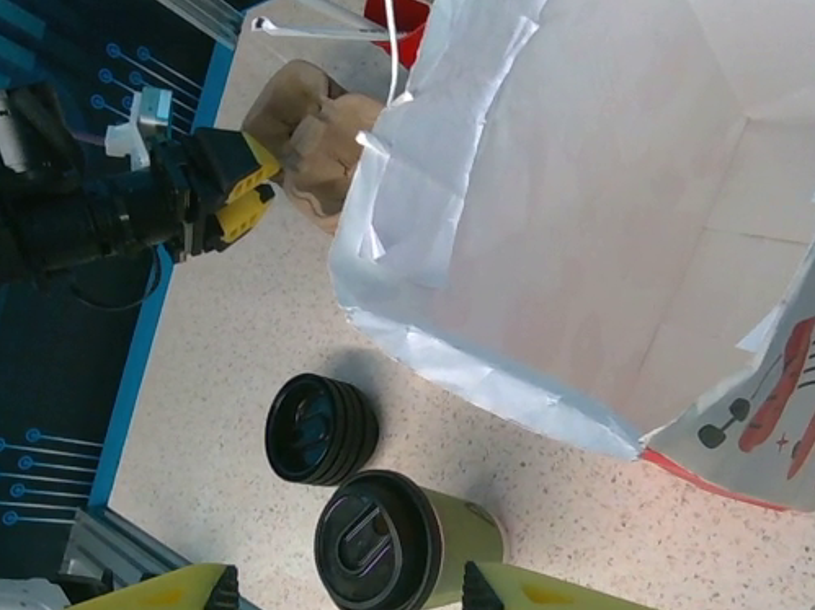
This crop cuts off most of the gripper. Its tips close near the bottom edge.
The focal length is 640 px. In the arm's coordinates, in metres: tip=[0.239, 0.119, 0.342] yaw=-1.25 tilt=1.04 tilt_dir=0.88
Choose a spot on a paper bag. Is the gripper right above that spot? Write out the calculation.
Paper bag: pixel (578, 214)
Where the gripper would land: (792, 592)
Error right in the picture ~ -0.031 m
Error up in the picture ~ 0.176 m
Picture right, in the arm's axes = (cos(yaw), sin(yaw)) = (cos(-1.25), sin(-1.25)) = (0.315, -0.949)
Picture up, in the arm's axes = (-sin(yaw), cos(yaw)) = (0.949, 0.315)
Move = error right * picture right + error up * picture up = -0.031 * (0.315, -0.949) + 0.176 * (0.949, 0.315) = (0.157, 0.085) m
Goal = tip + move = (0.239, 0.119) + (0.157, 0.085) = (0.396, 0.204) m
Length of the move = sqrt(0.157**2 + 0.085**2) = 0.179 m
Lined up (within 0.02 m)? 0.179 >= 0.02, so no
